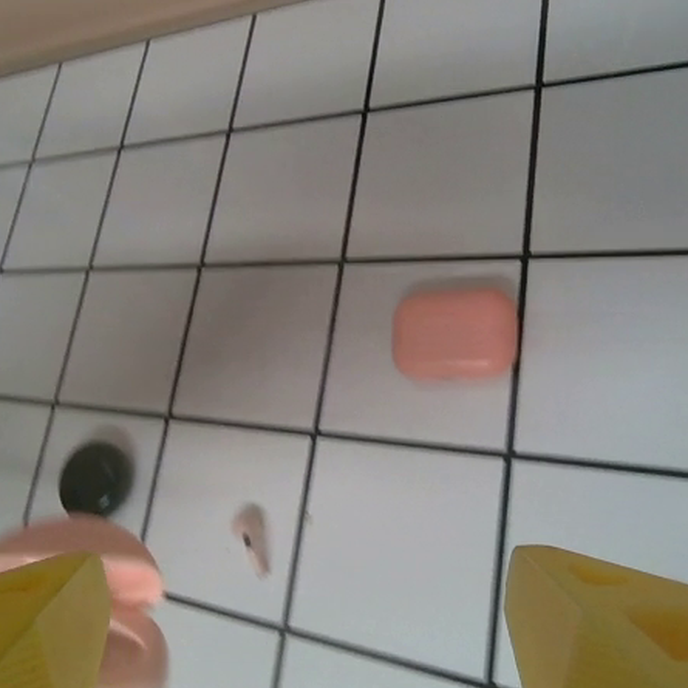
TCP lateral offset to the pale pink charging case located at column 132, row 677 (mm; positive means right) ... -40
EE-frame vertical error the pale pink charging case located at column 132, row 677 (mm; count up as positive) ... -60
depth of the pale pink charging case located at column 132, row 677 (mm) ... 144
